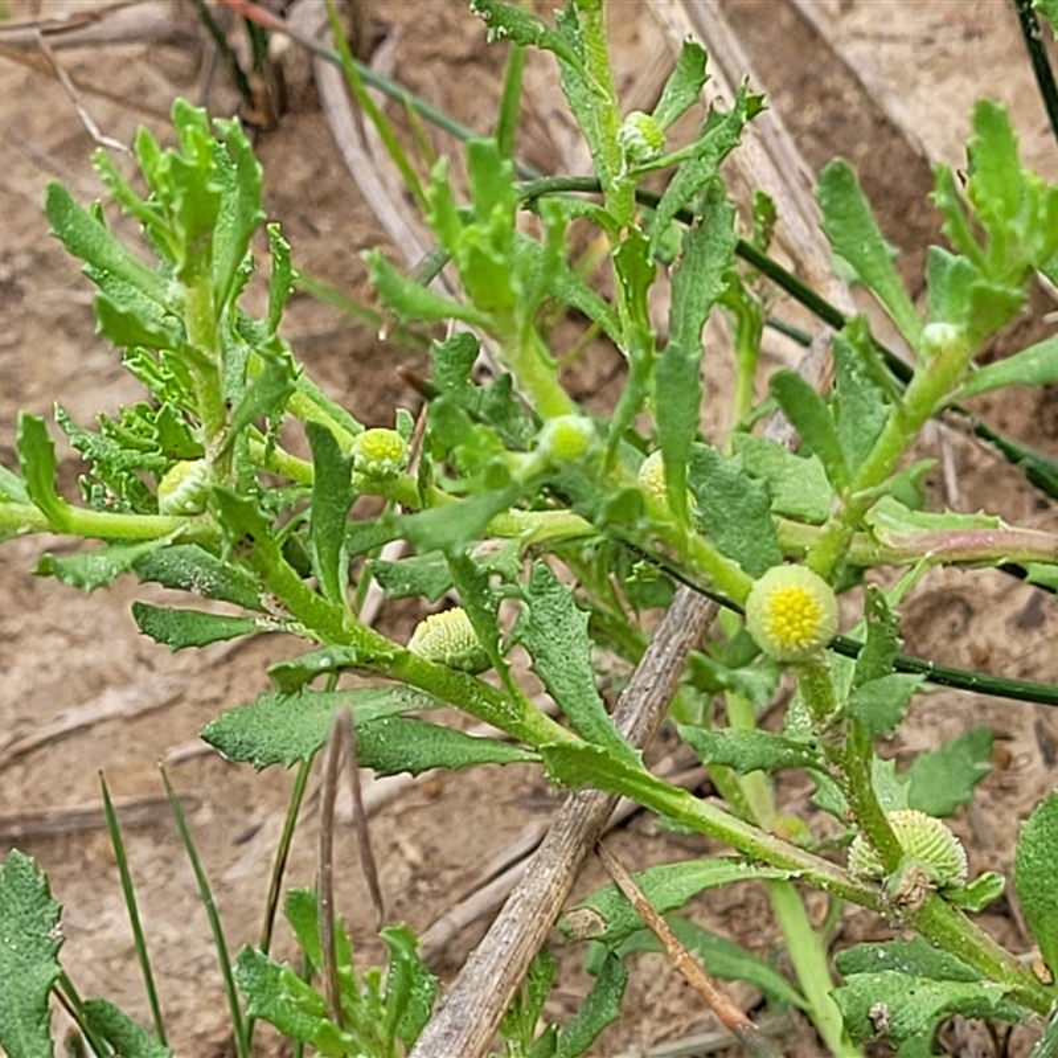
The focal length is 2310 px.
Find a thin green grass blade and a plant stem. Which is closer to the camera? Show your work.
Thin green grass blade: pixel (134, 911), depth: about 19.2 cm
Plant stem: pixel (398, 656), depth: about 15.0 cm
Compare the depths: 15.0 < 19.2
Closer to the camera: plant stem
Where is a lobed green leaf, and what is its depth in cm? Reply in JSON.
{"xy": [303, 721], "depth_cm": 15.8}
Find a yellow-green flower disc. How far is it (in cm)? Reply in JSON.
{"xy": [915, 845], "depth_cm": 16.6}
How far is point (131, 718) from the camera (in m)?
0.24
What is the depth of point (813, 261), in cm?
22.2
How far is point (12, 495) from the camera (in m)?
0.15
